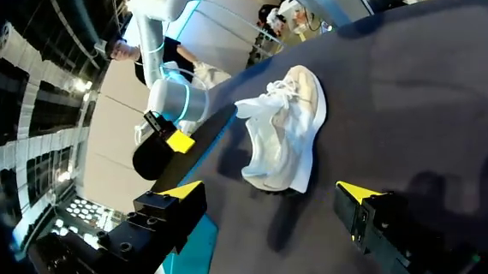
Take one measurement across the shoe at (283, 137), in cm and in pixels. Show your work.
True span ~ 21.6 cm
Opposite edges: (279, 80), (288, 188)
Span in the image = sqrt((288 - 279)**2 + (188 - 80)**2) = 108 px
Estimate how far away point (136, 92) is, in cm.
181.3
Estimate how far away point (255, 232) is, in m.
0.379
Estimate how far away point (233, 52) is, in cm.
253.5
